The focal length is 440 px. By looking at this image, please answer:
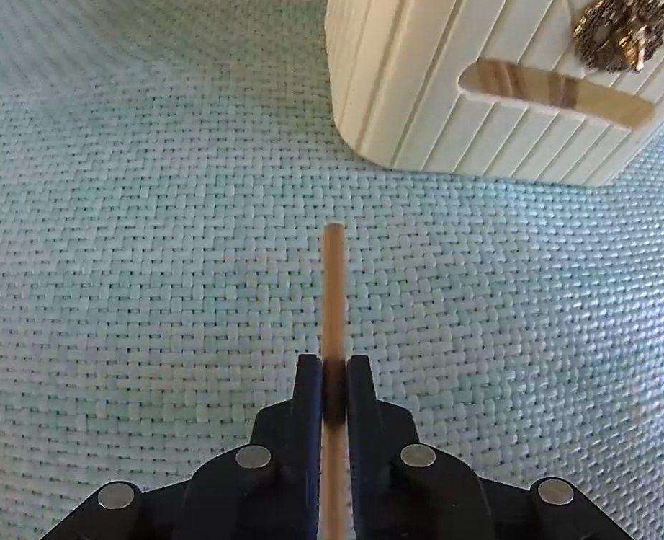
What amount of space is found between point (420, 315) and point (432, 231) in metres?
0.037

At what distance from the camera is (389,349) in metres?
0.154

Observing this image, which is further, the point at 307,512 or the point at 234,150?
the point at 234,150

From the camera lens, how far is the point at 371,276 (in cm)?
16.4

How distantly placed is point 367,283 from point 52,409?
123 mm

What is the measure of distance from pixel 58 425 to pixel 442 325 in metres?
0.142

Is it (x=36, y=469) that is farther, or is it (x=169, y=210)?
(x=169, y=210)

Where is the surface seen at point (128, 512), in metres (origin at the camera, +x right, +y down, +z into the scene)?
(-0.035, 0.042, 0.063)

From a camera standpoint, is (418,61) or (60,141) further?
(60,141)

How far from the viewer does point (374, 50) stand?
0.138m

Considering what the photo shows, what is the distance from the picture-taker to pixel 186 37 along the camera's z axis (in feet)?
0.676

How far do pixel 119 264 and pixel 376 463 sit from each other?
0.118m

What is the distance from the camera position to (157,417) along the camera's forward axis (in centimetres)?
13.2

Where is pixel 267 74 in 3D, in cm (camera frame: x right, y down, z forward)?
(-3.1, -9.5, 20.1)

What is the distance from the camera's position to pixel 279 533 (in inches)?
2.67

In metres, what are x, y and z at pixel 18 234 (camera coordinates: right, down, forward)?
(-0.128, -0.013, 0.149)

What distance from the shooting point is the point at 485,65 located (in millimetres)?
135

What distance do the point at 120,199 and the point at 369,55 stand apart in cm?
11.0

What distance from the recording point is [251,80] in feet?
0.649

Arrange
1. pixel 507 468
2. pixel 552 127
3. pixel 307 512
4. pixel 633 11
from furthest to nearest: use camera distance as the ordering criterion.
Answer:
pixel 552 127 → pixel 507 468 → pixel 633 11 → pixel 307 512

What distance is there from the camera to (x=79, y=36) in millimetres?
199

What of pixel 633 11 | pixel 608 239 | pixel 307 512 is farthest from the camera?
pixel 608 239

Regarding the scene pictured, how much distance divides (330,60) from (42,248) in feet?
0.496
